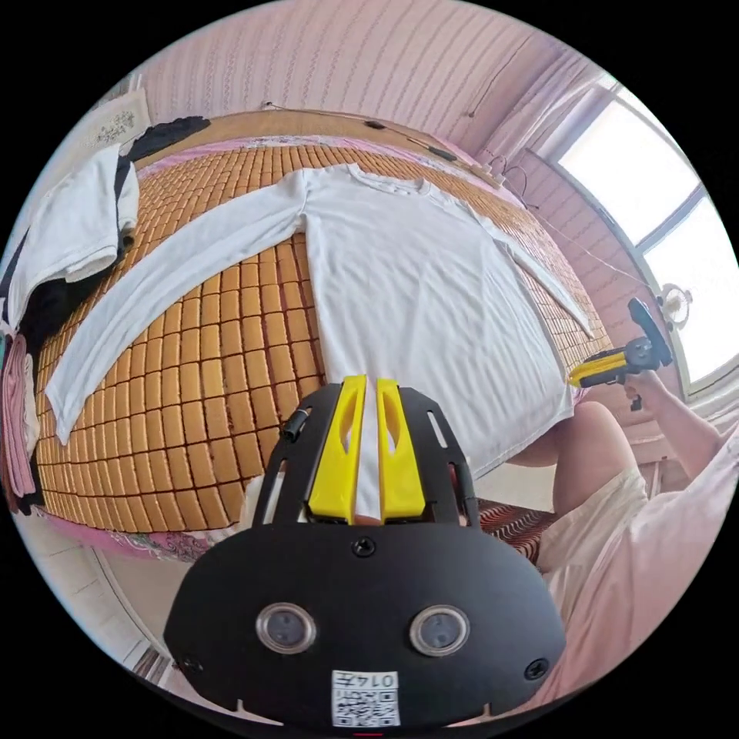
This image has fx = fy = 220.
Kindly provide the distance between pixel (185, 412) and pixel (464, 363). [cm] 31.6 cm
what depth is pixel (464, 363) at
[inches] 10.4 in
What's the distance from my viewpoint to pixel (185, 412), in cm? 15.5 cm
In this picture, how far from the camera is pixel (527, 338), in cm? 33.5 cm
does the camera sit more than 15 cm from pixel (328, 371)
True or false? true
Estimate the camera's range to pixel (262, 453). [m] 0.170 m
